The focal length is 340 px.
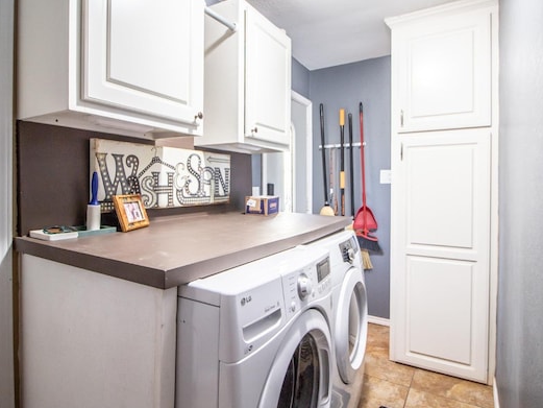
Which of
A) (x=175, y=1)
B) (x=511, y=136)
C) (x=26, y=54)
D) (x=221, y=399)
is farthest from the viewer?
(x=511, y=136)

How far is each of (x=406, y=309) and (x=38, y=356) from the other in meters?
2.08

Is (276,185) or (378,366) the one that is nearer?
(378,366)

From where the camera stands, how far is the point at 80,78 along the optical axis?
37.9 inches

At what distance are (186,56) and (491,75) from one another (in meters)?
1.77

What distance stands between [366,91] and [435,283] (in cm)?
175

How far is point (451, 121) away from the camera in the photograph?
213cm

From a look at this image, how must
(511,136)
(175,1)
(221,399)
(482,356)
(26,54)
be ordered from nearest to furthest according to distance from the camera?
(221,399) → (26,54) → (175,1) → (511,136) → (482,356)

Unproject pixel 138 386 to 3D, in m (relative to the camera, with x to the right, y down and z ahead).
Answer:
(-0.31, 0.42, 0.78)

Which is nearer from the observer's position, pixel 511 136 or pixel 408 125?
pixel 511 136

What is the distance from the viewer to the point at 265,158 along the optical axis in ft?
9.00

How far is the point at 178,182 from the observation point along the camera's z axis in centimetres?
173

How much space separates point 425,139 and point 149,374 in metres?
2.08

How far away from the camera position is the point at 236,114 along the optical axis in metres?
1.72

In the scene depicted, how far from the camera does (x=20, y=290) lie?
1113 millimetres

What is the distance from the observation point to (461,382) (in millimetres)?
2118

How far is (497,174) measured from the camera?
2024mm

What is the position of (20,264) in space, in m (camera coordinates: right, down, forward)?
(-0.84, 0.20, 1.11)

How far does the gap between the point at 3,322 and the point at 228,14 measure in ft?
5.41

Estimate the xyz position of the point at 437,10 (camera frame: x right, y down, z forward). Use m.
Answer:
(1.03, -1.20, 2.15)

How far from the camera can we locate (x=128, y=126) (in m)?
1.29

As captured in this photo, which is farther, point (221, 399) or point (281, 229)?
point (281, 229)

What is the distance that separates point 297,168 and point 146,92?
2.31 metres
